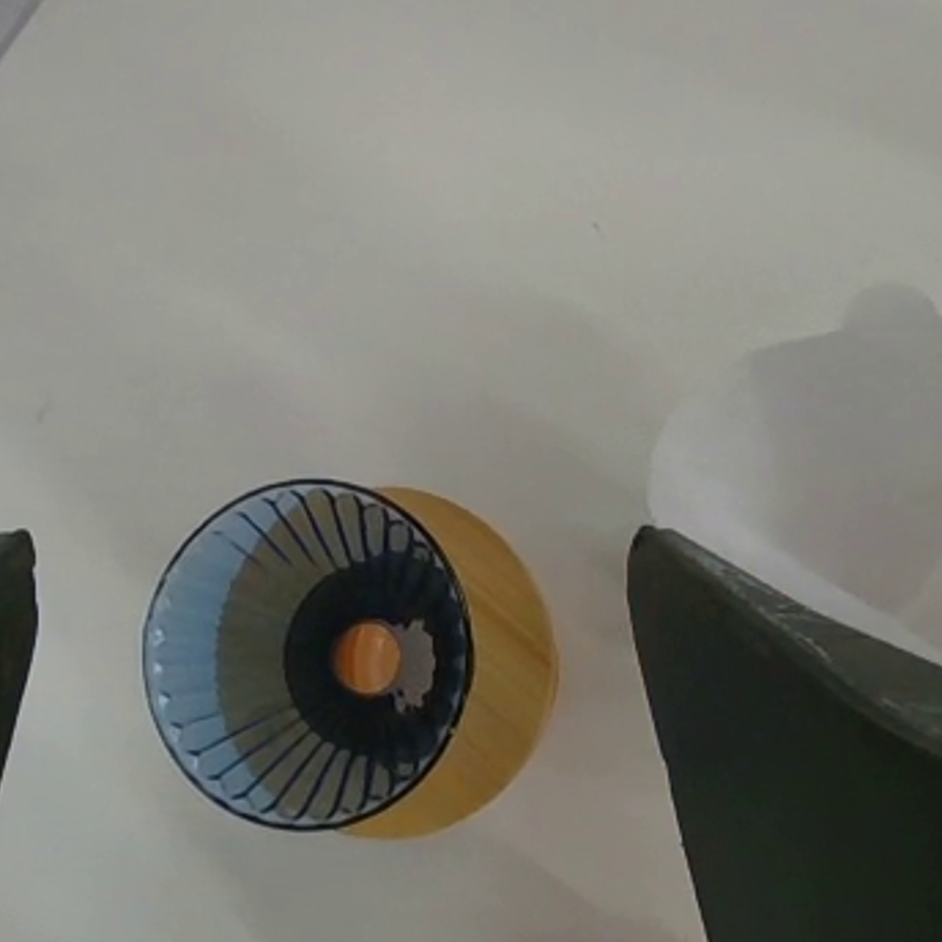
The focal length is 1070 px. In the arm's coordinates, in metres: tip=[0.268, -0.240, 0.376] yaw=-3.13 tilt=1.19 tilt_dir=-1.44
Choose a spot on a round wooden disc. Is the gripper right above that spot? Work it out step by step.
Round wooden disc: at (499, 644)
Where the gripper would land: (542, 664)
Gap right in the image ≈ -0.014 m
Gap up in the image ≈ 0.007 m
Image right, in the arm's axes = (cos(yaw), sin(yaw)) = (cos(-3.13), sin(-3.13)) = (-1.000, -0.012)
Image up, in the arm's axes = (-sin(yaw), cos(yaw)) = (0.012, -1.000)
Move = gap right * image right + gap up * image up = -0.014 * (-1.000, -0.012) + 0.007 * (0.012, -1.000) = (0.014, -0.007) m
New position = tip + move = (0.268, -0.240) + (0.014, -0.007) = (0.282, -0.247) m
Distance to move = sqrt(0.014^2 + (-0.007)^2) = 0.016 m
Lined up (within 0.02 m)? 0.016 < 0.02, so yes
